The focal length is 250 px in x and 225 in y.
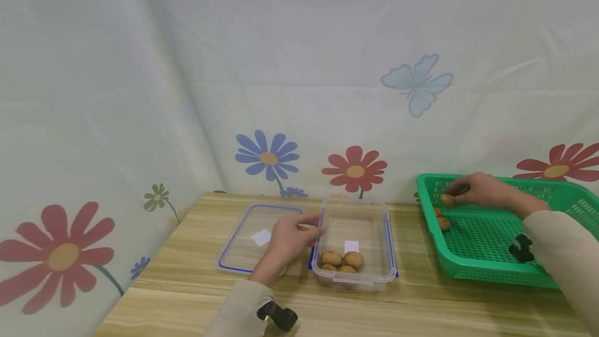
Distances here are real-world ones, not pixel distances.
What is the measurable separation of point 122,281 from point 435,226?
1.928 feet

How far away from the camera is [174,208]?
2.088ft

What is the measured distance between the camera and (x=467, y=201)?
1.526 ft

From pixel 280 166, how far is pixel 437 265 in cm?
41.1

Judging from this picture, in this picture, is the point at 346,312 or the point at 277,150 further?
the point at 277,150

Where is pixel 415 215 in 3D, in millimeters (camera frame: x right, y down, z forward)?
(286, 128, 601)

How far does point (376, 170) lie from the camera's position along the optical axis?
0.586 m

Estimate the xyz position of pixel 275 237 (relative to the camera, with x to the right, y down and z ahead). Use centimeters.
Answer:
(-4.2, 13.3, 44.0)

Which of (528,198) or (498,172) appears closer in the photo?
(528,198)

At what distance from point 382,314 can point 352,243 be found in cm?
16.0

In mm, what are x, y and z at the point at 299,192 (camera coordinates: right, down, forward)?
(1, 72, 675)

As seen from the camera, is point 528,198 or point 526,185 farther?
point 526,185

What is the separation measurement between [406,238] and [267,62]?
48.7 cm

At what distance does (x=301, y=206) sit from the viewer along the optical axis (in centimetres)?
64.6

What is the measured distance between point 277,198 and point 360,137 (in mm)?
299

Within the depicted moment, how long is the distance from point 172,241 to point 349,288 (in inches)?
15.64

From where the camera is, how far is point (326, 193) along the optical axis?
0.659 meters

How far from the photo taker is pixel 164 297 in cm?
45.7

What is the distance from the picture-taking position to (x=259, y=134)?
0.566 m

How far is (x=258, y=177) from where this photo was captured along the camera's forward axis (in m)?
0.663

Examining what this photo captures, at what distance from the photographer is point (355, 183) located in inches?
24.43
